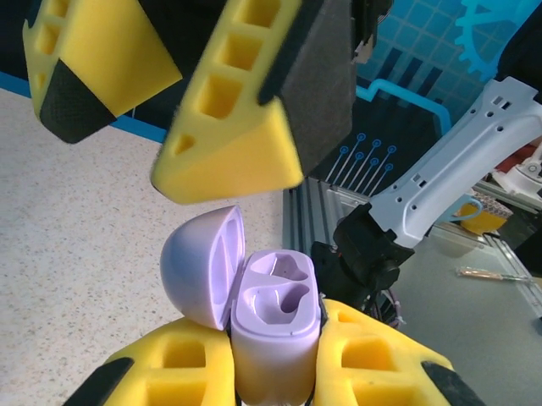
Q1. Looking at this photo, what's the depth of the lid at (x=199, y=271) in centimetres?
A1. 6.7 cm

Q2. What's the camera's distance to the lilac case at (x=275, y=326) in centimetres?
A2. 6.7 cm

Q3. What's the z-distance of pixel (x=131, y=154) from the camera in centimetres?
A3. 56.2 cm

Q4. camera to pixel (x=106, y=118) distance pls
Give it in centimetres.
A4. 12.3 cm

Q5. Is pixel (x=17, y=322) nearer the camera than pixel (x=483, y=79), or is it the reverse?
A5. pixel (x=17, y=322)

Q6. what is distance of pixel (x=107, y=85) to the camera
Give it in centimetres.
A6. 11.9 cm

Q7. Need the closer of pixel (x=212, y=40) and pixel (x=135, y=225) to the camera.
A7. pixel (x=212, y=40)

